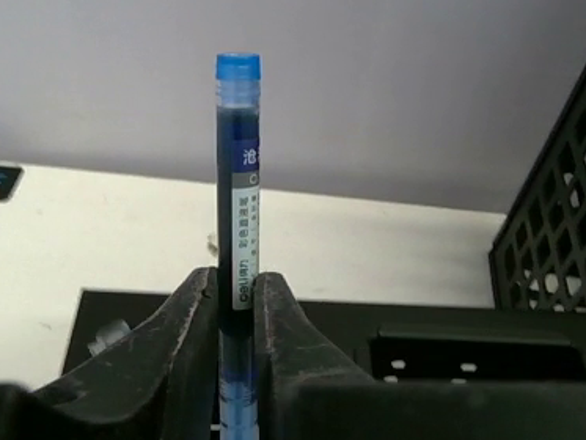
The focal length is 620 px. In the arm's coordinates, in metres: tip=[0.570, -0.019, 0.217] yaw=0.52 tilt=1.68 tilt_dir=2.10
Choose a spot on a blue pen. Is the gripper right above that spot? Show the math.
Blue pen: at (238, 69)
Where the gripper would land: (237, 285)
Offset right in the picture ≈ -0.003 m
Offset up in the picture ≈ 0.018 m
Picture right, in the arm's axes = (cos(yaw), sin(yaw)) = (cos(0.52), sin(0.52)) = (0.868, 0.497)
Picture up, in the arm's axes = (-sin(yaw), cos(yaw)) = (-0.497, 0.868)
Move = offset right × picture right + offset up × picture up = -0.003 × (0.868, 0.497) + 0.018 × (-0.497, 0.868) = (-0.012, 0.014) m
Goal = tip + move = (0.570, -0.019) + (-0.012, 0.014) = (0.558, -0.005) m
Distance to move = √((-0.012)² + 0.014²) = 0.018 m
Lined up (within 0.02 m)? 0.018 < 0.02, so yes
